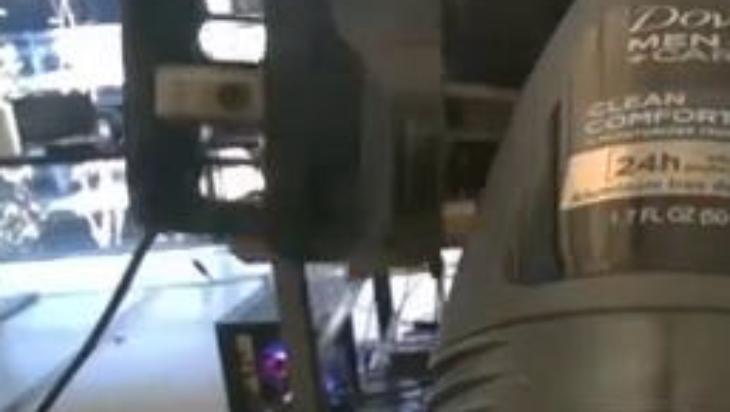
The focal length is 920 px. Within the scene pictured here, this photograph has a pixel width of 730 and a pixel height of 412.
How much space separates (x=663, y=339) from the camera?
7.3cm

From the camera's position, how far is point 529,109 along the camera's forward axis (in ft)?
0.313

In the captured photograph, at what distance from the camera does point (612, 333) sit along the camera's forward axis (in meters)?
0.074

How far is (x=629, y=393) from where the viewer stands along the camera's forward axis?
0.071 metres

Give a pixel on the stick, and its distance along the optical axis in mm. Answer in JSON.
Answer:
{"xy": [683, 126], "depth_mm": 81}

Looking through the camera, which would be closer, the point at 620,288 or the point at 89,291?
the point at 620,288

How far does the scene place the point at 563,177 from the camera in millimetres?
84

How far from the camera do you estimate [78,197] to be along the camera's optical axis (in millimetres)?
4771

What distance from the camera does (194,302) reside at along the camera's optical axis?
4485 mm

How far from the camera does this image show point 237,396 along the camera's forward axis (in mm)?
2603

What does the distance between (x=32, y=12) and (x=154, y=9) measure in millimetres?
4735

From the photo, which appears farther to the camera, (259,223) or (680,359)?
(259,223)

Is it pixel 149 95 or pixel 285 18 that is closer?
pixel 285 18

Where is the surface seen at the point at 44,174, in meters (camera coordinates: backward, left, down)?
(-4.768, 1.447, -0.131)

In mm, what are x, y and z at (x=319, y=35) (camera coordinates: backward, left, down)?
(-169, 7, -29)

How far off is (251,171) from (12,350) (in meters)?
4.299

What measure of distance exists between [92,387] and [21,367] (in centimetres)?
54.5
